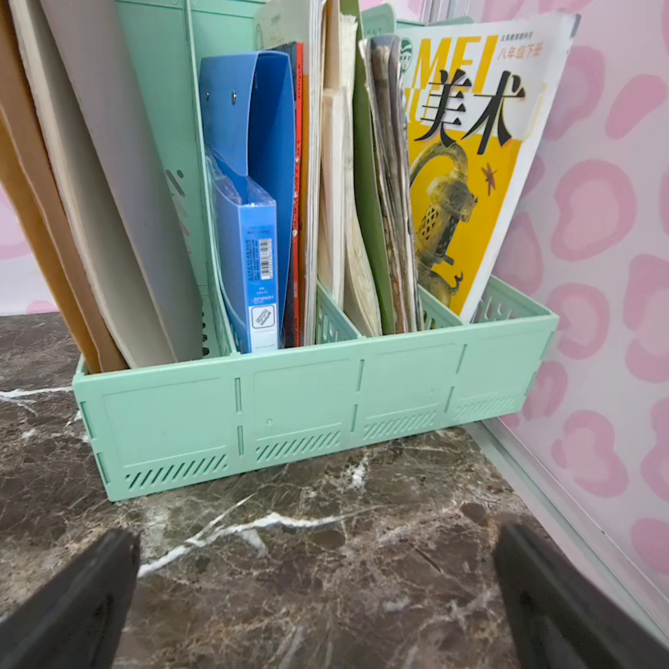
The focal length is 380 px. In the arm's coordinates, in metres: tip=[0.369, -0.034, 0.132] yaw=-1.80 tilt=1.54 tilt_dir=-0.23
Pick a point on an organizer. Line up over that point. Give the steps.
Organizer: at (301, 416)
Going straight down, the gripper lands: below the image
Offset right in the image ~ -0.005 m
Offset up in the image ~ 0.134 m
Image right, in the arm's axes = (cos(yaw), sin(yaw)) = (cos(-1.80), sin(-1.80)) = (-0.227, -0.974)
Image up, in the arm's axes = (-sin(yaw), cos(yaw)) = (0.974, -0.227)
Move = offset right * image right + offset up * image up = -0.005 * (-0.227, -0.974) + 0.134 * (0.974, -0.227) = (0.132, -0.026) m
New position = tip + move = (0.369, -0.034) + (0.132, -0.026) = (0.501, -0.060) m
Length of the move = sqrt(0.132**2 + (-0.026)**2) = 0.135 m
Lined up already (within 0.02 m)? 0.135 >= 0.02, so no
